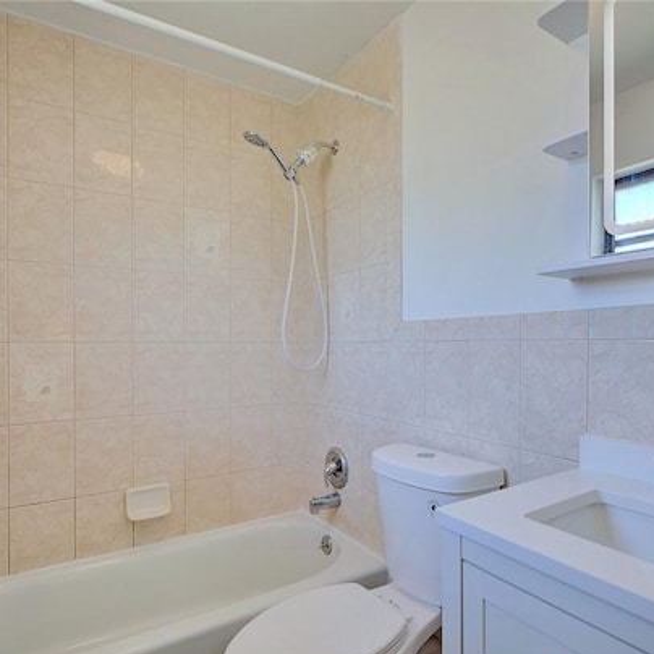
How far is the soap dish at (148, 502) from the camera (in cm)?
184.6
